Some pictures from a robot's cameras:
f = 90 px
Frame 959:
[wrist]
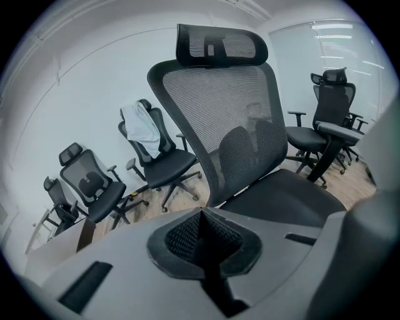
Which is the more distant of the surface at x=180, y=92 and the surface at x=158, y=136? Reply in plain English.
My answer is the surface at x=158, y=136.

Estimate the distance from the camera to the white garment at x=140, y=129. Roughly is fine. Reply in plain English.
865 millimeters, roughly.

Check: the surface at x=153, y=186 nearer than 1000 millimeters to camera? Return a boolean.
true

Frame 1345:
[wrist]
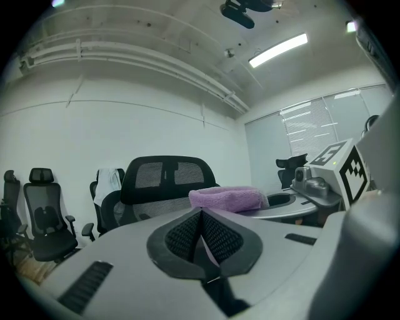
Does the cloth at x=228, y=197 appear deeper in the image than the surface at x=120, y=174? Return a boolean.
false

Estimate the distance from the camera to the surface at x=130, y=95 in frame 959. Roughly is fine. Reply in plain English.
I'd say 805 millimeters.

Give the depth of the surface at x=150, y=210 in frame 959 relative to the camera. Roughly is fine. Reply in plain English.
I'd estimate 1011 millimeters.

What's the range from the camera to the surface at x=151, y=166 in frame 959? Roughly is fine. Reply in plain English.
955 millimeters, roughly.

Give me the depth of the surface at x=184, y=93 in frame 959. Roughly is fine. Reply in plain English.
The surface at x=184, y=93 in frame 959 sits about 234 millimeters away.

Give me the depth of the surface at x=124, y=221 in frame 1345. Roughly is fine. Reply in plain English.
247 millimeters from the camera.

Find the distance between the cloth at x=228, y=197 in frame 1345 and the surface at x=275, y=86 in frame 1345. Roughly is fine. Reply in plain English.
approx 3141 millimeters

